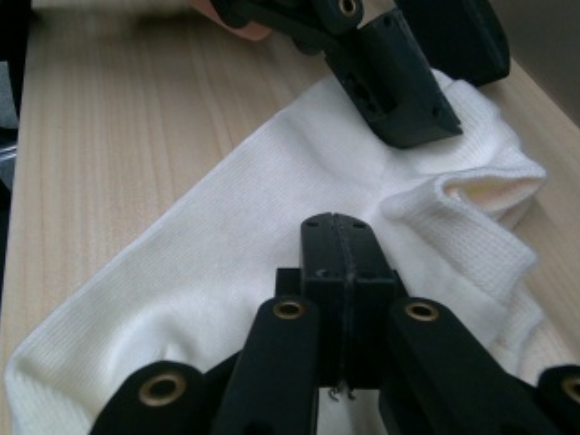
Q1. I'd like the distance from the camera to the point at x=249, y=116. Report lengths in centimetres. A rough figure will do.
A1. In camera coordinates, the point at x=249, y=116 has a depth of 15 cm.

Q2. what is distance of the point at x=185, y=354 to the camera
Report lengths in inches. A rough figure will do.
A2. In camera coordinates, the point at x=185, y=354 has a depth of 4 in.

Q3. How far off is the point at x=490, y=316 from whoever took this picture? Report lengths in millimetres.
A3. Seen from the camera, the point at x=490, y=316 lies at a depth of 83 mm.

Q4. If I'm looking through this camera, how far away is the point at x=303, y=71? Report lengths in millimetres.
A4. From the lens, the point at x=303, y=71 is about 162 mm away.

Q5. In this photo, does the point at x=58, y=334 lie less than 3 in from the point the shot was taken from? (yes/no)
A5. no

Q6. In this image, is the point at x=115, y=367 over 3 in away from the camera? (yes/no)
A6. yes

